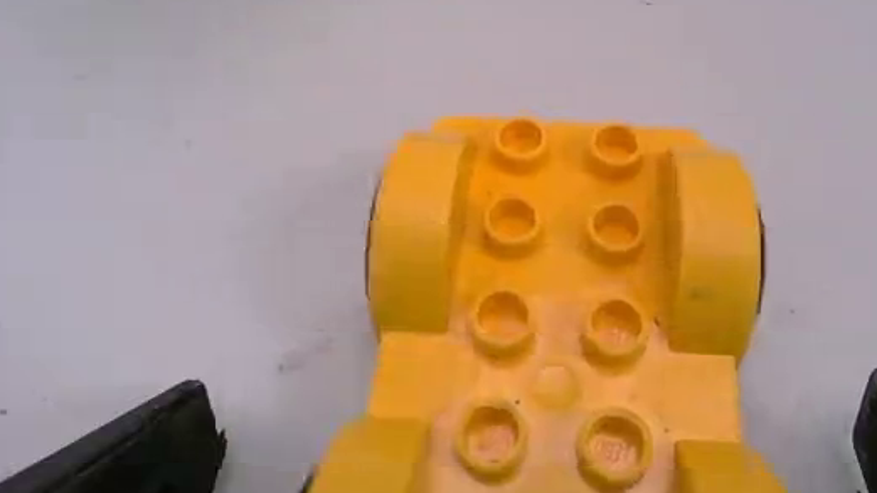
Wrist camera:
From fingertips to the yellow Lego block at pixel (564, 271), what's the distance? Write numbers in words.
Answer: two centimetres
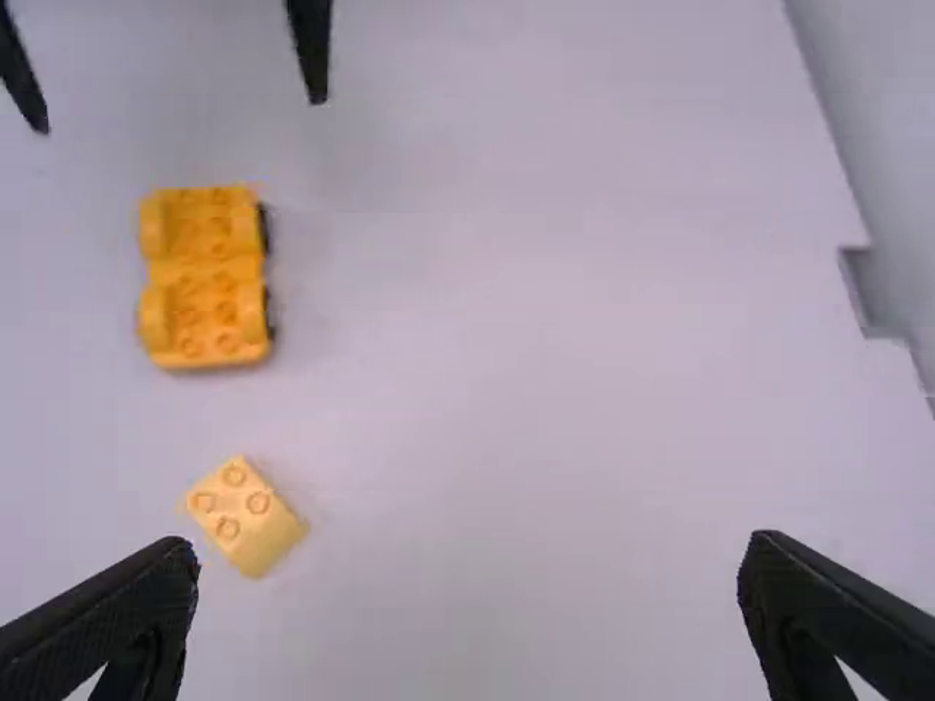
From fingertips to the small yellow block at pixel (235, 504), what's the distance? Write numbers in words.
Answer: nineteen centimetres
